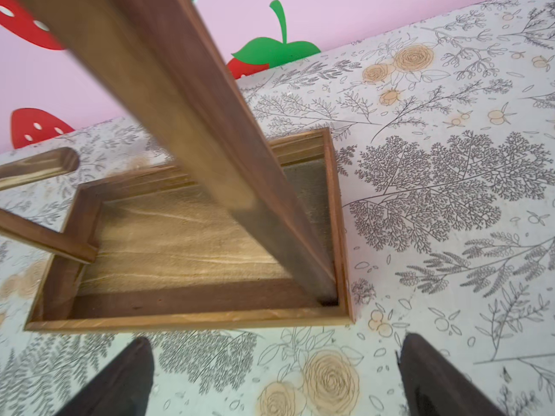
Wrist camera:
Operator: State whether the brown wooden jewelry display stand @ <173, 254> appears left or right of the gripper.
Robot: Left
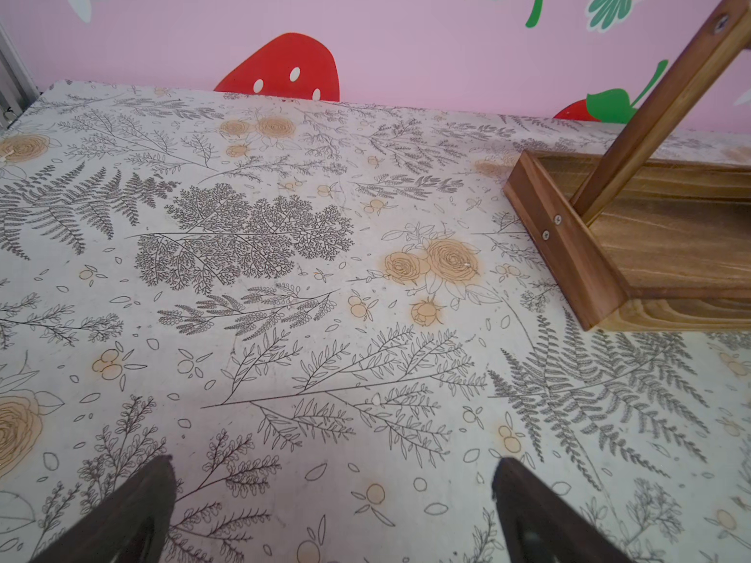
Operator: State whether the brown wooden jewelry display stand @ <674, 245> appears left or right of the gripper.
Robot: Right
